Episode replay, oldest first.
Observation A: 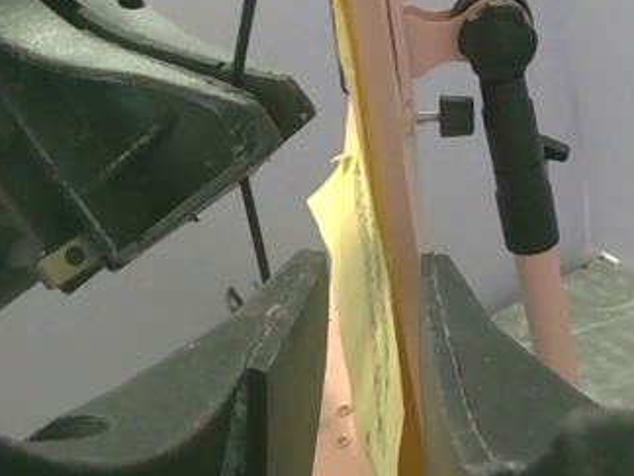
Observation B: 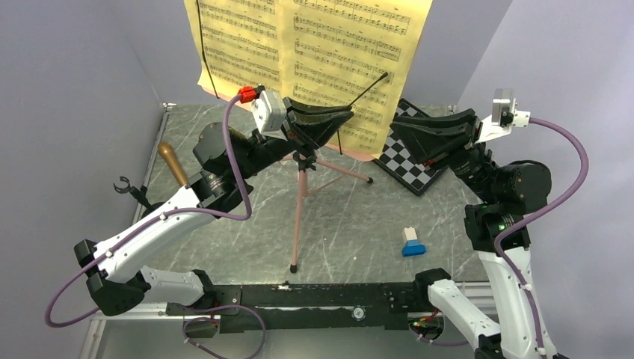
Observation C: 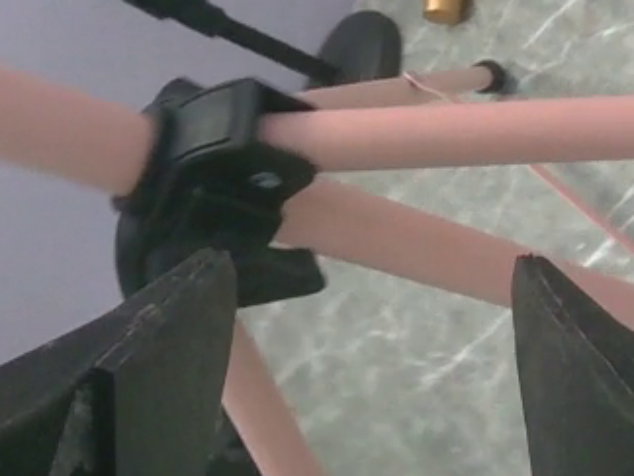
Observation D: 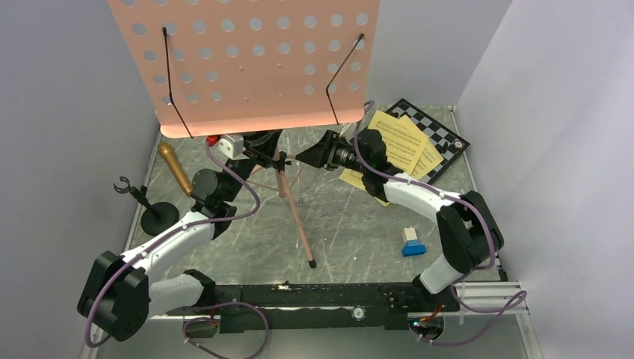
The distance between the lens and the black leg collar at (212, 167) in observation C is 177 mm.
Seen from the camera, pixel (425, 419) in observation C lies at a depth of 474 mm.
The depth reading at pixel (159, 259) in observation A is 918 mm.
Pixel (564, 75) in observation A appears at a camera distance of 1055 mm.
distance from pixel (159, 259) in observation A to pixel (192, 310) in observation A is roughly 71 mm
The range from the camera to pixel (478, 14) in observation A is 297 mm.
